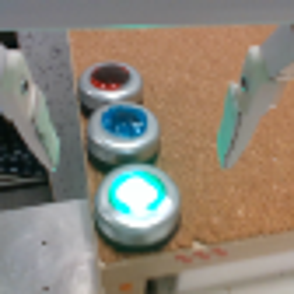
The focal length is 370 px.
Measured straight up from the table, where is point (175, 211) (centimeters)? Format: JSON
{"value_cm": 3.0}
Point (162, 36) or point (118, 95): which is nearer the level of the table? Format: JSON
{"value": "point (162, 36)"}
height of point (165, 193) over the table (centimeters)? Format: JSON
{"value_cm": 3.7}
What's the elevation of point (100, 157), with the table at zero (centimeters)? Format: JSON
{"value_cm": 2.4}
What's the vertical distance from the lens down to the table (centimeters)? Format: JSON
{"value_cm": 27.1}
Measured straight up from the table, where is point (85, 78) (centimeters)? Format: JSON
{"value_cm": 4.1}
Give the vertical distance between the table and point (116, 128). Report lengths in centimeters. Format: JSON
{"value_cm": 4.1}
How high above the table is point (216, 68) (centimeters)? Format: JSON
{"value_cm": 0.0}
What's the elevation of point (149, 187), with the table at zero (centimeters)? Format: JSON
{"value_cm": 4.0}
